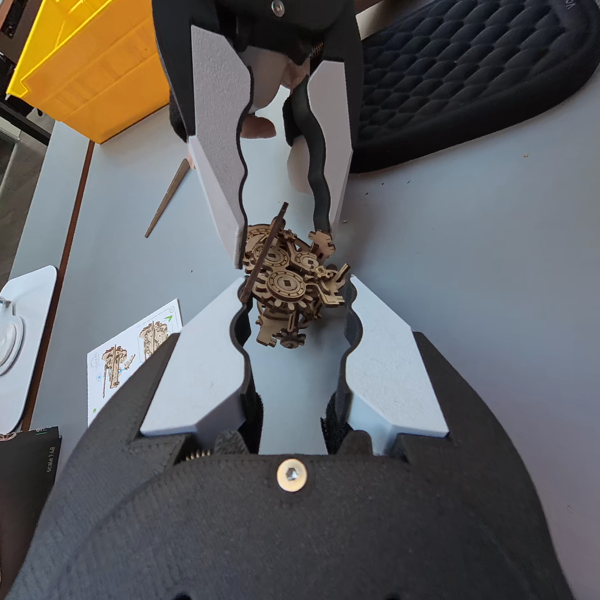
Q1. Is distance camera to point [404, 516] smaller than 2 cm? (Y/N)
A1. N

Q2. Is distance camera to point [320, 21] smaller than 6.6 cm? (Y/N)
A2. N

Q3. Is distance camera to point [441, 303] smaller than 34 cm? (Y/N)
A3. Y

Q4. Is distance camera to point [402, 245] smaller than 13 cm? (Y/N)
A4. N

Q5. Is distance camera to point [244, 204] smaller than 48 cm? (Y/N)
A5. Y

Q6. Is distance camera to point [232, 142] smaller than 30 cm? (Y/N)
A6. Y

